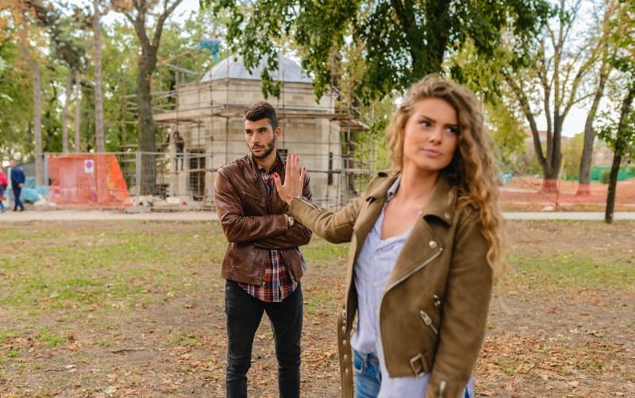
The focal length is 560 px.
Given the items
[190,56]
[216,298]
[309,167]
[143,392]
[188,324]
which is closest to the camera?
[143,392]

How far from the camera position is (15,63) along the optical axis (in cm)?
3484

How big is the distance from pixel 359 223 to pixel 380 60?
1016 centimetres

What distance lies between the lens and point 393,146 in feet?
7.70

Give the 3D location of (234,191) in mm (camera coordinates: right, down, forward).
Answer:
(-522, -50, 3525)

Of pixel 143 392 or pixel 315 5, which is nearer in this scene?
pixel 143 392

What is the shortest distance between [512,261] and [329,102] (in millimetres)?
17871

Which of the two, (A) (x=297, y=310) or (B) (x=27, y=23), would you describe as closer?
(A) (x=297, y=310)

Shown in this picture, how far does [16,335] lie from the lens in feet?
20.3

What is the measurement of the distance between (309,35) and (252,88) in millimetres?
16086

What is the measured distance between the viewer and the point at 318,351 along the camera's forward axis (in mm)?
5844

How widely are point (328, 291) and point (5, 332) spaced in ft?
14.3

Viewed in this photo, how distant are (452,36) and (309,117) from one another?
527 inches

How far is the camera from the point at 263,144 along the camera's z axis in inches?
138

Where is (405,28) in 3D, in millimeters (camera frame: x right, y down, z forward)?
(1871, -3640, 11961)

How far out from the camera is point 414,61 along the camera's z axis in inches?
461

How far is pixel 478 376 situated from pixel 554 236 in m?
12.1

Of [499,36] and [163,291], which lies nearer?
[163,291]

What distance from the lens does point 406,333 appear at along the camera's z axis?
2.01 metres

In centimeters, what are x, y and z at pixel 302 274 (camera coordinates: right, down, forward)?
(-10, 49, 364)

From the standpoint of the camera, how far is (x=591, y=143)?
108 ft

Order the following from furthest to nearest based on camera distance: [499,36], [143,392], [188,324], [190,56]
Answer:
[190,56] > [499,36] > [188,324] > [143,392]

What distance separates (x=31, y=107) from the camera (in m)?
42.0
